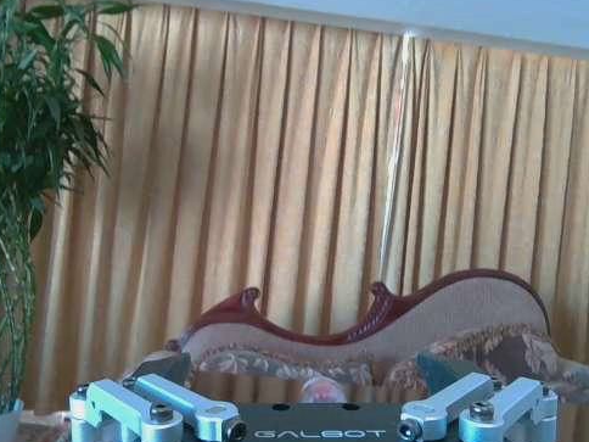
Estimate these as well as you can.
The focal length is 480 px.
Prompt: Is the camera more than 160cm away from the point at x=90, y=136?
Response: Yep.

